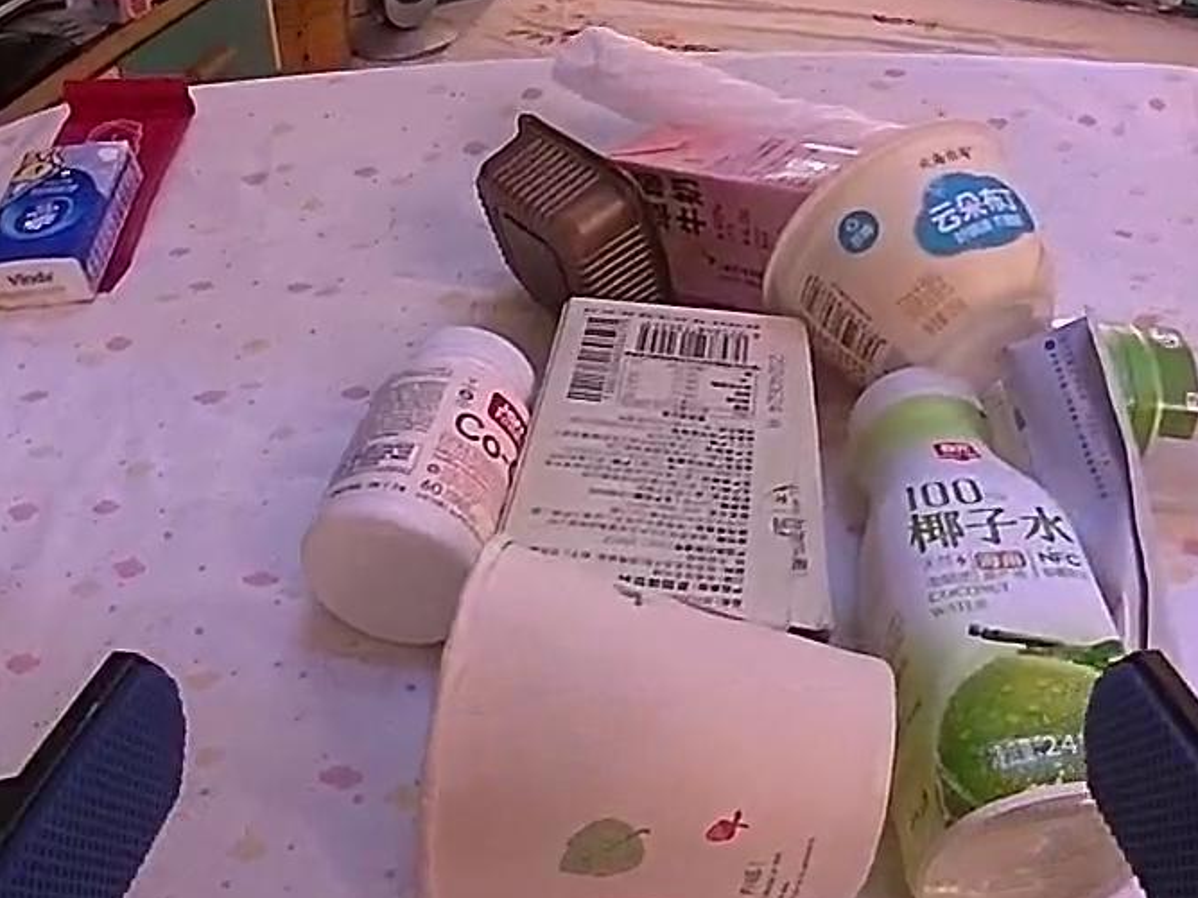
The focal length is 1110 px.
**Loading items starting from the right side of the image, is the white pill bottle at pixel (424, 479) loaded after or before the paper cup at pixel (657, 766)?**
after

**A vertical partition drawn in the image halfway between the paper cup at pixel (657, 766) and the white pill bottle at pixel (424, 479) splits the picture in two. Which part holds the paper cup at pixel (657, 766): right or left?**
right

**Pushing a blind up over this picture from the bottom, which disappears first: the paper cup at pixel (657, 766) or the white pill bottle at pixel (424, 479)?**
the paper cup

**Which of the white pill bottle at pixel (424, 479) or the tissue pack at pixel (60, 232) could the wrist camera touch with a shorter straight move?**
the white pill bottle

